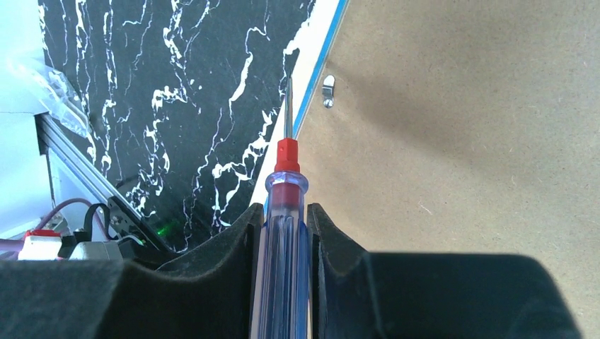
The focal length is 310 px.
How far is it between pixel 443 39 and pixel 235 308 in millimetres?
167

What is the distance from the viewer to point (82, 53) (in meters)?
0.389

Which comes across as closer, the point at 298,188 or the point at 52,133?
the point at 298,188

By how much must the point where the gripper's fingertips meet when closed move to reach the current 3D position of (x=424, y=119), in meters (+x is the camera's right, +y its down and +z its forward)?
(0.083, -0.050, 0.035)

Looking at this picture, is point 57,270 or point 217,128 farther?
point 217,128

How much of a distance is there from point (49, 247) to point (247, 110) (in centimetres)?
29.4

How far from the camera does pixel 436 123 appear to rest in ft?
0.596

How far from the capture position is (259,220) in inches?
4.88

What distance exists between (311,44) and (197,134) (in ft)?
0.545

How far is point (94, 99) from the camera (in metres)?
0.414

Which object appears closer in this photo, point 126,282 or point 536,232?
point 126,282

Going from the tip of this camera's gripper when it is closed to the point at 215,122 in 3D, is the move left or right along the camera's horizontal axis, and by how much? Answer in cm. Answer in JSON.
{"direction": "left", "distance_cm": 7.5}

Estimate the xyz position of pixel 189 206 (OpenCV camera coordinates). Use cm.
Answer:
(-13.7, 4.2, 37.6)

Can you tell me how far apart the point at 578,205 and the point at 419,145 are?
8.5 centimetres

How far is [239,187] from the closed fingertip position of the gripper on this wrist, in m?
0.173

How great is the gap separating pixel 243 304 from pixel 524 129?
164mm

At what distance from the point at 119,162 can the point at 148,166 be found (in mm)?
76

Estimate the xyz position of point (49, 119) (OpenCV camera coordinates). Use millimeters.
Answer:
(-437, -93, 527)

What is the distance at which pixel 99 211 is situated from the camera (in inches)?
19.38

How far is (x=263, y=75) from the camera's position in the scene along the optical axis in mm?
249

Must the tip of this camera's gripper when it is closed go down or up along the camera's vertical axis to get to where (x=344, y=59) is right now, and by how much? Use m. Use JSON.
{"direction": "up", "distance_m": 0.092}

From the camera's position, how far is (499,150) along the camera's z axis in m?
0.169

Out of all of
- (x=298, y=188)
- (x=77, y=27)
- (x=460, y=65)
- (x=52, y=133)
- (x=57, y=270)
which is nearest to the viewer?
(x=57, y=270)

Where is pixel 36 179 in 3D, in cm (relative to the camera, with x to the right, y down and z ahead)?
(-53.3, 1.4, 61.1)

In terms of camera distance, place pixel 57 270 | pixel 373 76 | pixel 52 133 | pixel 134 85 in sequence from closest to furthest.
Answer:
pixel 57 270 → pixel 373 76 → pixel 134 85 → pixel 52 133

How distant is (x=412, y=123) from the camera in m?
0.189

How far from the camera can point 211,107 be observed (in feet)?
0.964
